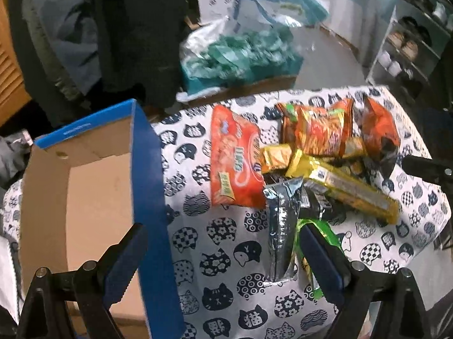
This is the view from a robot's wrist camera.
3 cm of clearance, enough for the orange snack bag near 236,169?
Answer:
Nope
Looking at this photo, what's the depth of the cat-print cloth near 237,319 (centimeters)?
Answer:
20.0 cm
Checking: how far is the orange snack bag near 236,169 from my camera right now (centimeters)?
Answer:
25.5 cm
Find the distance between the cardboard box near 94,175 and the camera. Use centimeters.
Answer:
31.1 cm
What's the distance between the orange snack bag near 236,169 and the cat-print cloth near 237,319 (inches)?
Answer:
8.0 in
